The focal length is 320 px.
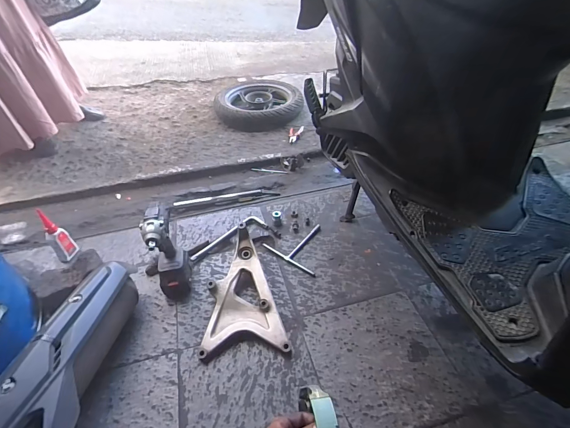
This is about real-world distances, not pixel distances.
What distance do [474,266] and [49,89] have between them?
1.612 metres

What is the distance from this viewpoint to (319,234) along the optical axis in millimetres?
1020

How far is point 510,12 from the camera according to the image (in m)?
0.459

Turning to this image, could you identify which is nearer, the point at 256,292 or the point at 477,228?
the point at 477,228

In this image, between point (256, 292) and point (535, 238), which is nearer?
point (535, 238)

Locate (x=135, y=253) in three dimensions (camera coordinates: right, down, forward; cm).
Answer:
(-46.7, 12.5, 100.4)

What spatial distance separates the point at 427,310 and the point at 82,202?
50.85 inches

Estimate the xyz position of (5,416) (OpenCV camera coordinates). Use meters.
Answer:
(-0.456, 0.330, 0.523)

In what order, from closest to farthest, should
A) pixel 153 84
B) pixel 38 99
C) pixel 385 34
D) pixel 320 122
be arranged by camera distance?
pixel 385 34, pixel 320 122, pixel 38 99, pixel 153 84

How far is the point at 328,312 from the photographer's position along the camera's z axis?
2.708 feet

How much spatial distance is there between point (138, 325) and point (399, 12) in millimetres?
898

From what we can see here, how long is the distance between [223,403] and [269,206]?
63.7 centimetres

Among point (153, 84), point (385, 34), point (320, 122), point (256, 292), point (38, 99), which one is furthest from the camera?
point (153, 84)

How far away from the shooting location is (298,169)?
1360 millimetres

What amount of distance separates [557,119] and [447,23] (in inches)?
61.59

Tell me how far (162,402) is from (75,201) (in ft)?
3.085

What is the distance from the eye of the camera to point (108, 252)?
1.008 meters

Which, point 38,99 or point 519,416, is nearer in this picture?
point 519,416

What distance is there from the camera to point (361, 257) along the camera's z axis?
0.954 metres

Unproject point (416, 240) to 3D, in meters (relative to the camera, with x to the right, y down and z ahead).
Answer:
(0.251, 0.051, 0.611)

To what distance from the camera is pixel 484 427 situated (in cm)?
63.1

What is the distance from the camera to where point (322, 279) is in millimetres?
897

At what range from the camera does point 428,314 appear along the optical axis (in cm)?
81.1
